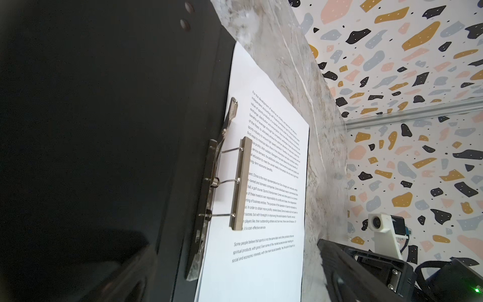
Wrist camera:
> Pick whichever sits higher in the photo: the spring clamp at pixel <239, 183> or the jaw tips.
the spring clamp at pixel <239, 183>
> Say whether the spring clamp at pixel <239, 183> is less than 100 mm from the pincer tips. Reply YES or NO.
YES
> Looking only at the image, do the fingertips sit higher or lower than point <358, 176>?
lower
